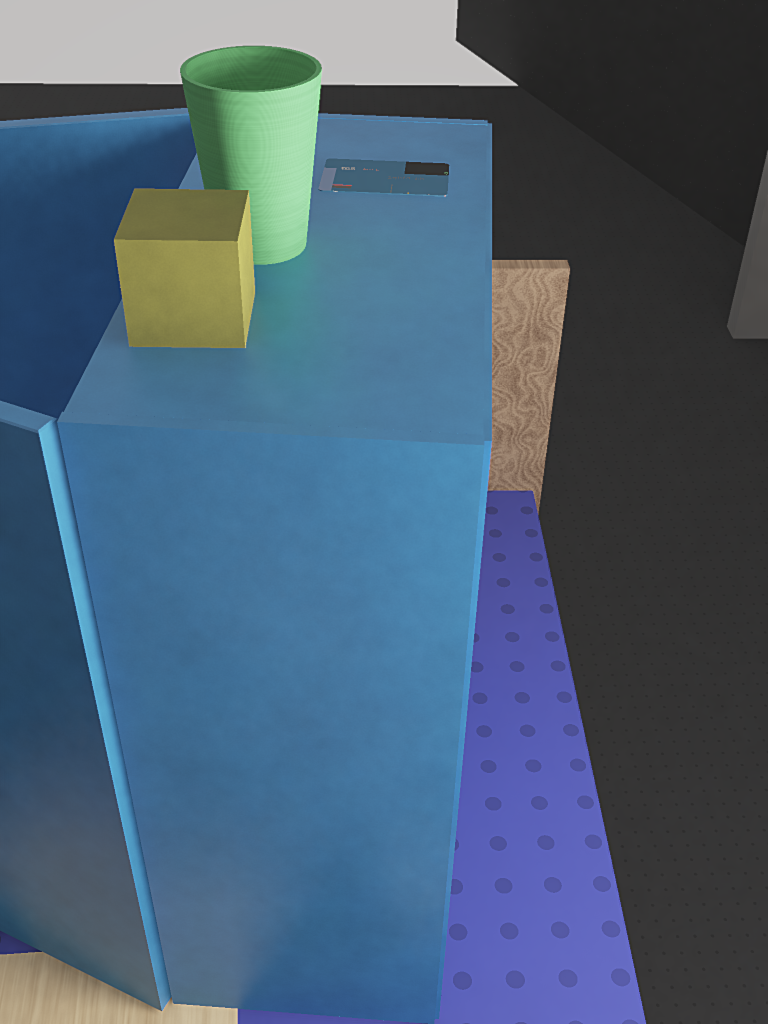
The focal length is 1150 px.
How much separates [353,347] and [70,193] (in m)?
0.39

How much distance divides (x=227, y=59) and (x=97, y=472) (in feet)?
0.87

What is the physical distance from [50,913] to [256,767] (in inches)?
11.29

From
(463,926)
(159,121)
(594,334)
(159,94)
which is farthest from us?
(159,94)

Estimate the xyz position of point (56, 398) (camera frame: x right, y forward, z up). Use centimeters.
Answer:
(-28.3, 99.4, 9.8)

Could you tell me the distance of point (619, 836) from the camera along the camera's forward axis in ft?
6.14

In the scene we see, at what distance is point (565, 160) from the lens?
4.04m

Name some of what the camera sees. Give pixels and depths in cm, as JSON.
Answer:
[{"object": "cube", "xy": [186, 268], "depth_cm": 57.9}]

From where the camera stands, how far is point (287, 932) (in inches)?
32.47

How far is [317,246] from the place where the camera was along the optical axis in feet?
2.30

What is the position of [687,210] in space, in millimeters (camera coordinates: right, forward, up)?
(987, 3739, 980)

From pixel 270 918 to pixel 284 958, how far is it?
0.05 metres

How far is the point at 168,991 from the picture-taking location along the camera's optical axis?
0.90 meters

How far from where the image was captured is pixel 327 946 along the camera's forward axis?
0.83 metres

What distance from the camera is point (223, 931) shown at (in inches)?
32.68

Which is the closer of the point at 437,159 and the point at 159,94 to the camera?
the point at 437,159

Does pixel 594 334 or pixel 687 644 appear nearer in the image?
pixel 687 644

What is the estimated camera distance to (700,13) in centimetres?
348.6
